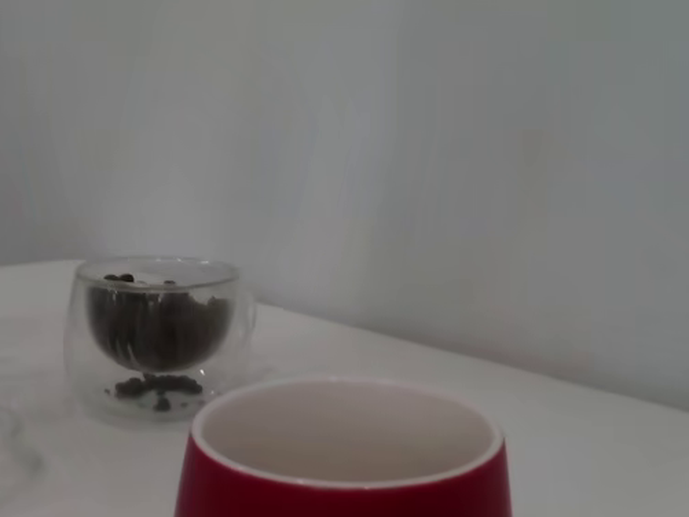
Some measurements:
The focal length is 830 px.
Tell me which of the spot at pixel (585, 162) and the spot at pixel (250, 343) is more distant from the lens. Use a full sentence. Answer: Of the spot at pixel (585, 162) and the spot at pixel (250, 343), the one with the larger depth is the spot at pixel (250, 343).
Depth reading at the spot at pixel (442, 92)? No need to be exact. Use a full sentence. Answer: The distance between the camera and the spot at pixel (442, 92) comes out to 57 cm.
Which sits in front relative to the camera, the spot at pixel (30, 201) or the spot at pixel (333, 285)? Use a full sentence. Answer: Weighing the spot at pixel (30, 201) against the spot at pixel (333, 285) for camera distance, the nearer is the spot at pixel (333, 285).
